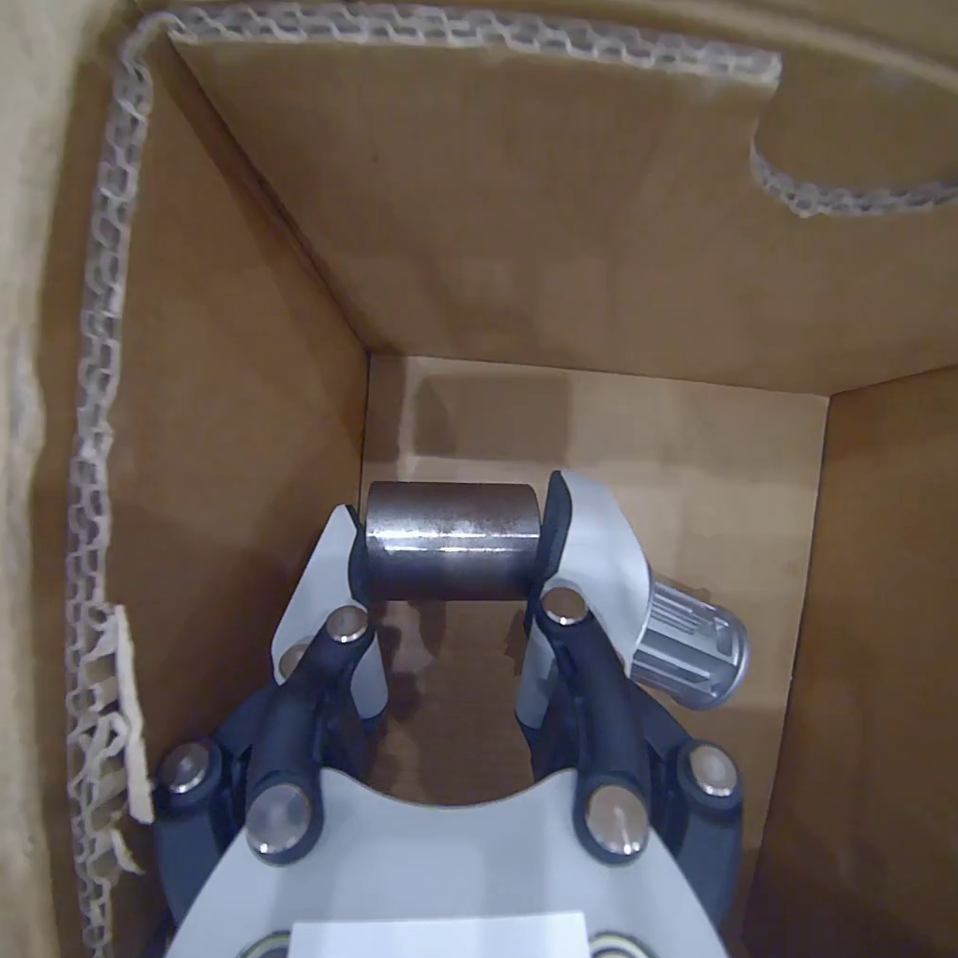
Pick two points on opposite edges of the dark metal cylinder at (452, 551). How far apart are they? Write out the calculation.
True size ≈ 3.1 cm
Edge pixels: (452, 483), (452, 599)
Size in the image = 599 − 483 = 116 px
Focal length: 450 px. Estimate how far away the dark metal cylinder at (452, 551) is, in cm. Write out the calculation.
Depth = focal length × true size ÷ size in the image = 450 × 3.1 ÷ 116 = 12.0 cm
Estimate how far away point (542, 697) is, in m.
0.089
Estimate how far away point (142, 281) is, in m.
0.066
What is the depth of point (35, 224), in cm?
5.1
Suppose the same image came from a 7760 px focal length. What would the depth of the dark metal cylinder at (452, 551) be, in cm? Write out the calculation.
Depth = focal length × true size ÷ size in the image = 7760 × 3.1 ÷ 116 = 207.4 cm
